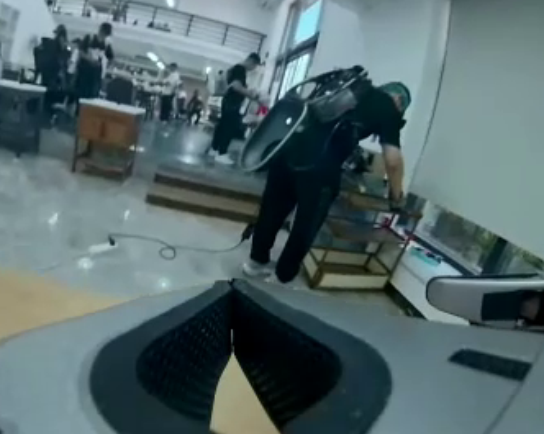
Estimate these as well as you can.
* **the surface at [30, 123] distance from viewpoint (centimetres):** 182.0
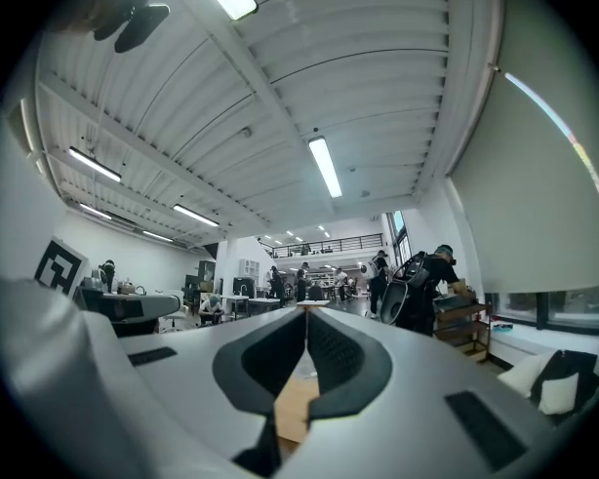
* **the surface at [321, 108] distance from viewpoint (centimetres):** 126.0
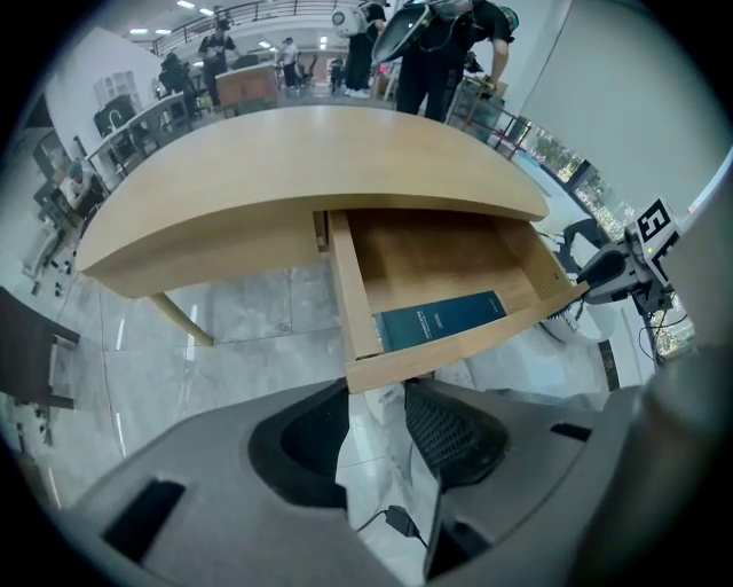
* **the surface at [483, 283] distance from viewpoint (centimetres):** 22.9
